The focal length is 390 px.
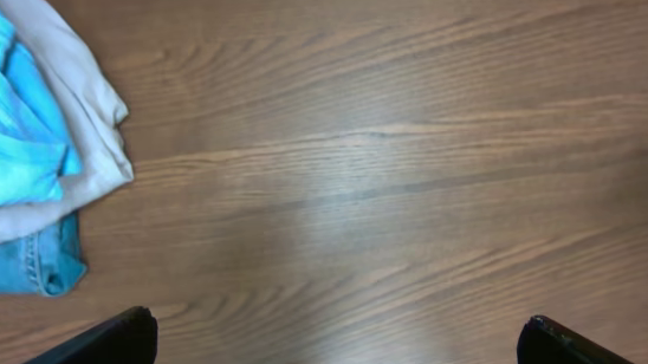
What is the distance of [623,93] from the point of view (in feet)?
1.54

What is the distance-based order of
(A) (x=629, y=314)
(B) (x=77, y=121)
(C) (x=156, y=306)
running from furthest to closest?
(A) (x=629, y=314), (C) (x=156, y=306), (B) (x=77, y=121)

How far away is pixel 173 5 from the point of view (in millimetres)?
449

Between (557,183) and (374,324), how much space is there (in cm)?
28.1

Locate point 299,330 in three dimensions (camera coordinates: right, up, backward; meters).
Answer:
(-0.027, -0.166, -0.426)

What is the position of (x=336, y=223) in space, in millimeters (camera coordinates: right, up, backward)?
(15, -48, -438)

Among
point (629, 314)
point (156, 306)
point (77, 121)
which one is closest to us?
point (77, 121)

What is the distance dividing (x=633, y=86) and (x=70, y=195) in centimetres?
66.3

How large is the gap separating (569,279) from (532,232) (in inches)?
2.91

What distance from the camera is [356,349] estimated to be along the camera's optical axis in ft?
1.40

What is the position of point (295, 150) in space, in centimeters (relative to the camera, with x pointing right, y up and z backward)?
(-3.3, 3.5, -44.2)

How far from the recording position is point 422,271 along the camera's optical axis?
1.439 feet

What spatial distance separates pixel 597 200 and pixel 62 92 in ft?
1.99

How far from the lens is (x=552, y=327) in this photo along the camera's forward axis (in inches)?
3.15

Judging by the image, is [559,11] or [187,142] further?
[559,11]

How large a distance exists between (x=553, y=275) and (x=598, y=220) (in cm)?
9.1

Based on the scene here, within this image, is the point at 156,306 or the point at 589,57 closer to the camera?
the point at 156,306

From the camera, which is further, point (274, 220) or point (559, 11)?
point (559, 11)

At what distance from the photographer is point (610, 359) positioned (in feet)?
0.21

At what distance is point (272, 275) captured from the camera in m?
0.43

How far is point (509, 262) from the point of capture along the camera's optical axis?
445mm

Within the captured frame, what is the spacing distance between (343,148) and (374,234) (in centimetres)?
10.6

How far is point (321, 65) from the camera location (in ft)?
1.48
